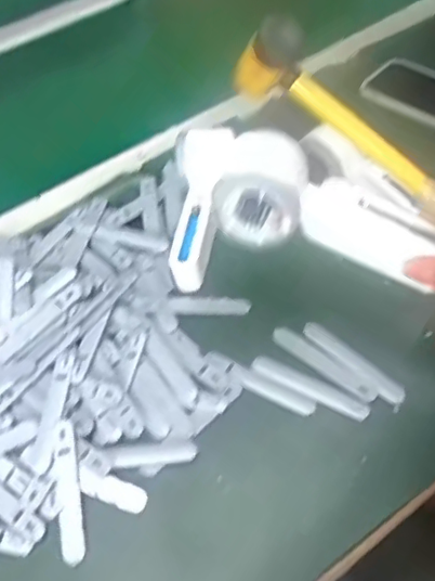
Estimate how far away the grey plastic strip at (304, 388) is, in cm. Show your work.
Edge pixels: (254, 360), (367, 415)
Real size: about 9.7 cm
Size in the image = sqrt((367 - 254)^2 + (415 - 360)^2) = 126 px
Focal length: about 620 px
Depth = focal length * real size / size in the image = 620 * 9.7 / 126 = 47.7 cm
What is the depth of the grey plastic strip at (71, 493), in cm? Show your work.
Edge pixels: (61, 421), (75, 566)
Real size: about 10.1 cm
Size in the image = sqrt((75 - 61)^2 + (566 - 421)^2) = 146 px
Depth = focal length * real size / size in the image = 620 * 10.1 / 146 = 42.9 cm
